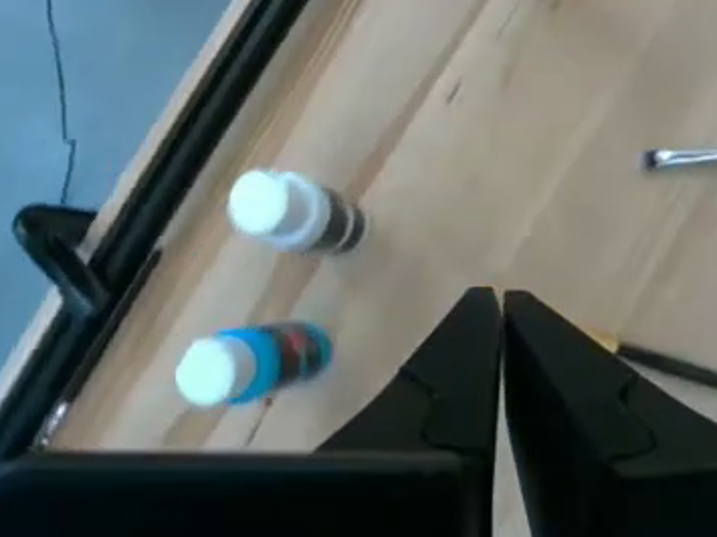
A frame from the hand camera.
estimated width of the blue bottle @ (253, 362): 3.2 cm
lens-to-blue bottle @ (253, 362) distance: 28.0 cm
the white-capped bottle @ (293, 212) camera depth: 27.6 cm
